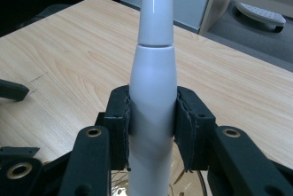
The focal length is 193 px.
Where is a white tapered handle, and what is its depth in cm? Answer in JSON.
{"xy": [153, 85], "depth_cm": 8.8}
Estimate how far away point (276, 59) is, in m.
1.280
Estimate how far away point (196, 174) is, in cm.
20.7
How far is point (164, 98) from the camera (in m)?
0.091
